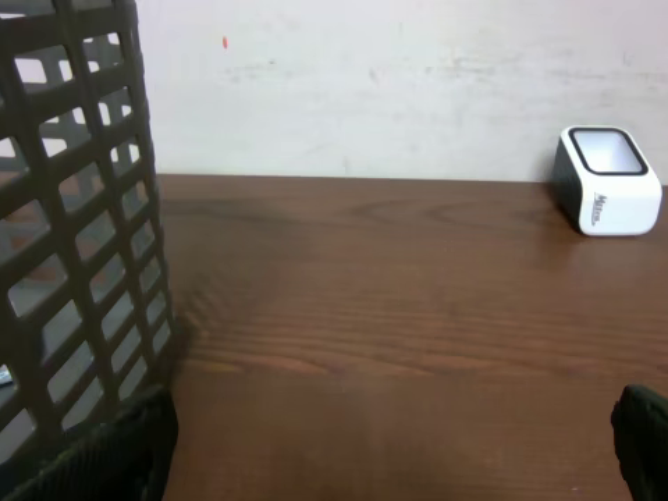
From this photo, how wide is the white barcode scanner? In millimeters, please. Number only.
=> 122
Estimate depth: the white barcode scanner. In millimeters, please. Number only.
=> 471
